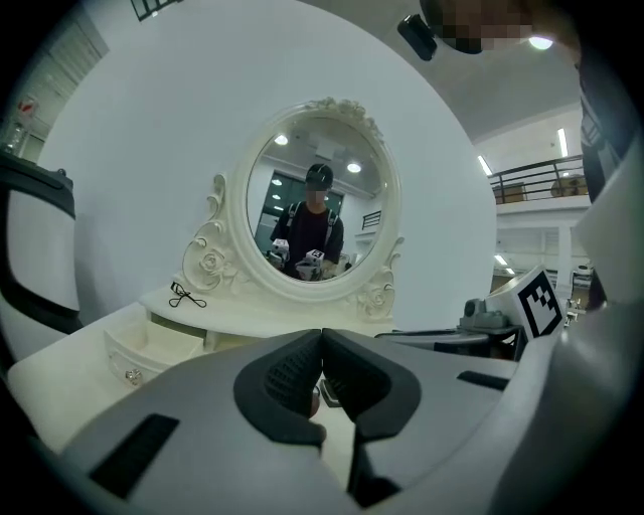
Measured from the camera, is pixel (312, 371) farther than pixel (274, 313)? nope
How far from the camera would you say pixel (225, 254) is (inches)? 14.0
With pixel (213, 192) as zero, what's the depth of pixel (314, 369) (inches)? -9.7
